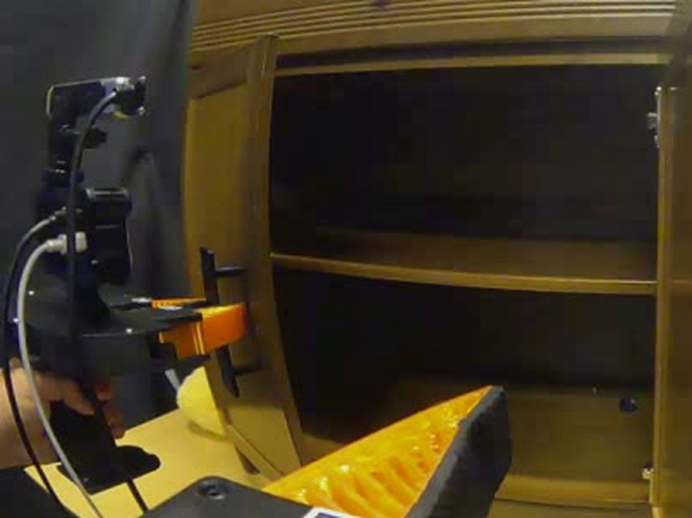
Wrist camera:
[request] For this image, determine the depth of pixel (464, 367). Measure in inches.
[reply] 39.4
[request] Given pixel (552, 481) and pixel (385, 30), return the one closer to the camera.
[reply] pixel (385, 30)
[request] Please tell me the depth of pixel (613, 11) as seen from the camera. Measure in inches.
[reply] 15.2
[request] Tell me the distance between pixel (471, 340) and pixel (552, 481). Measure in inches.
[reply] 15.8
[request] How far away does pixel (582, 491) sit from the point where this was shot, in inches?
[reply] 22.6
[request] How far do you reckon pixel (536, 129) is from pixel (385, 30), in inches?
[reply] 17.3
[request] Compare the depth of pixel (536, 129) and pixel (471, 340). Which is farther?
[reply] pixel (471, 340)
[request] I need the actual distance from pixel (464, 367) to pixel (613, 11), not the on-screen one. Measure in inches.
[reply] 30.5
